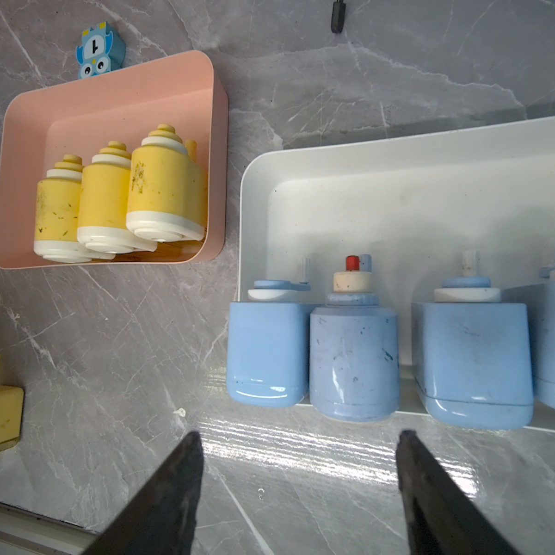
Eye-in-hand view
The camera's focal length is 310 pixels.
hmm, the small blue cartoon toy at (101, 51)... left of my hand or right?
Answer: left
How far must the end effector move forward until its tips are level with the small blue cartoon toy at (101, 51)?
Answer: approx. 35.6 cm
